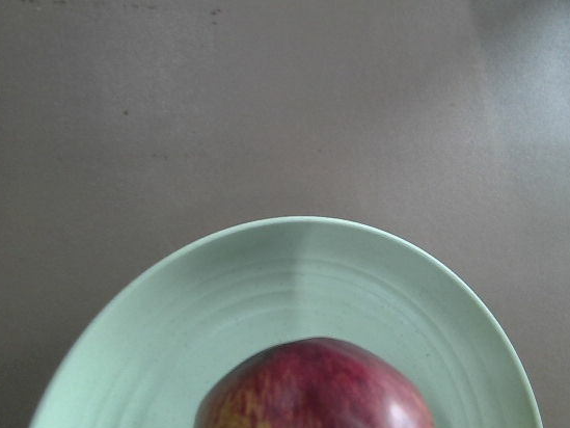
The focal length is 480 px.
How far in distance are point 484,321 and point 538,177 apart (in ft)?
0.38

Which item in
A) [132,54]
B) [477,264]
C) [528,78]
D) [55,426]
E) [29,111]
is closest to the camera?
[55,426]

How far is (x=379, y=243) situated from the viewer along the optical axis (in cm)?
22.4

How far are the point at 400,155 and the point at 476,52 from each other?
0.304 feet

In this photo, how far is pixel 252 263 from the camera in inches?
8.29

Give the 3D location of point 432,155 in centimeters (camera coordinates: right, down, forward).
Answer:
(8.4, -3.3, 27.6)

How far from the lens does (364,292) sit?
229 millimetres

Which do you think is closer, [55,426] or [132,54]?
[55,426]

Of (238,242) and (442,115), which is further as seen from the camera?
(442,115)

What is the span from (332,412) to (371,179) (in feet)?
0.48

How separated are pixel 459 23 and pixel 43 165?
0.832 ft

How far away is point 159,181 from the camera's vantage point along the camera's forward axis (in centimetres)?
22.4

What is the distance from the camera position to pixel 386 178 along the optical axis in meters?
0.26

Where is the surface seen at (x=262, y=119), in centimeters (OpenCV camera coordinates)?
(-1.2, -4.8, 24.7)

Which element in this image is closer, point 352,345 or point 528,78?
point 352,345

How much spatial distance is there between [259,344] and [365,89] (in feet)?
0.50

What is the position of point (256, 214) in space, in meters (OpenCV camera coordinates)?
(-0.014, 0.000, 0.235)

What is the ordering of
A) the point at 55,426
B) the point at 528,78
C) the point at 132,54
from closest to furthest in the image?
the point at 55,426 < the point at 132,54 < the point at 528,78

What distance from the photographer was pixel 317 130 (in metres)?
0.26

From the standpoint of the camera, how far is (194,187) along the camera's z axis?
229mm

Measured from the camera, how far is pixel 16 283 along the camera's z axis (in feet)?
0.65

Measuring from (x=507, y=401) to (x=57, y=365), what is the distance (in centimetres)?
20.5

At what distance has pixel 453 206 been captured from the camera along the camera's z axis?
0.27 meters
